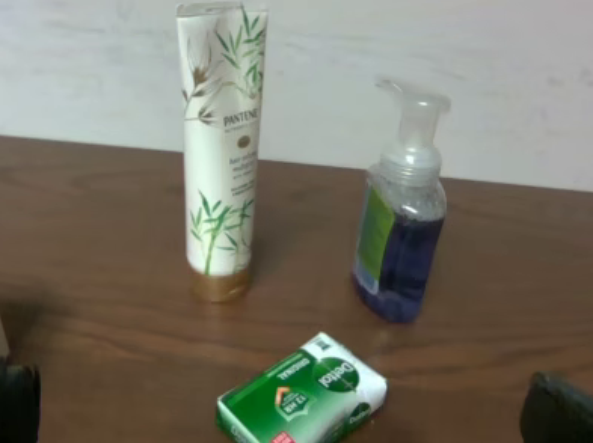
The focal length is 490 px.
Is the tube small enough across to fit a 2 centimeters opening? Return a boolean.
false

Which is closest to the camera between the green soap pack and the bottle seen at (402, 217)?
the green soap pack

Calculate the distance from the bottle seen at (402, 217) to the green soap pack seen at (311, 398). Report lengths in centimetres.
13.4 centimeters

